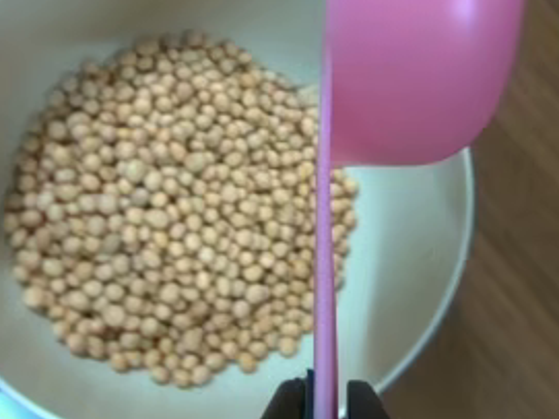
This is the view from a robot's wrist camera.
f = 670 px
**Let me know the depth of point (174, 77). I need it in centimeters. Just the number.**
25.6

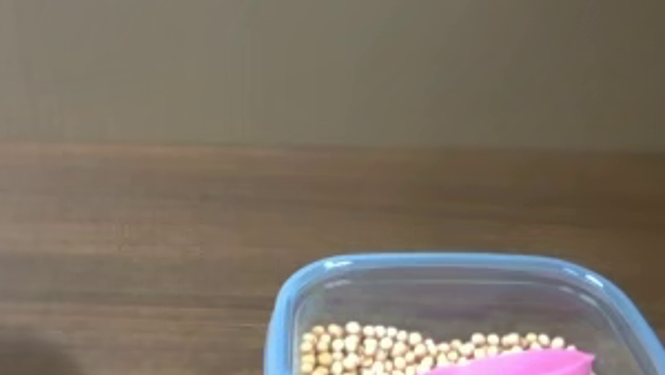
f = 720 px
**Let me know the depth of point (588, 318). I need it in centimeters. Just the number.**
33.6

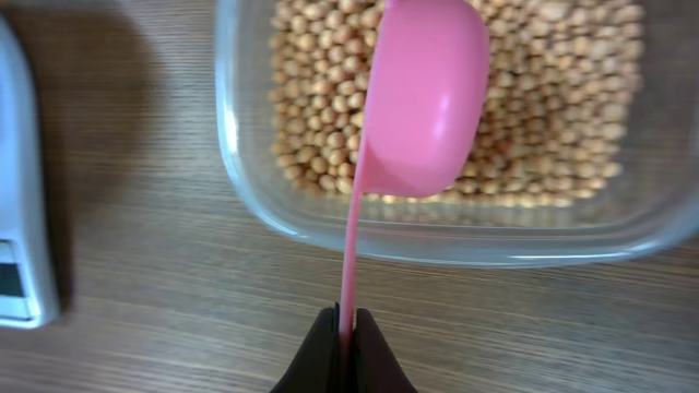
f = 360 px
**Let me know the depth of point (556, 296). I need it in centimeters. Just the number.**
17.6

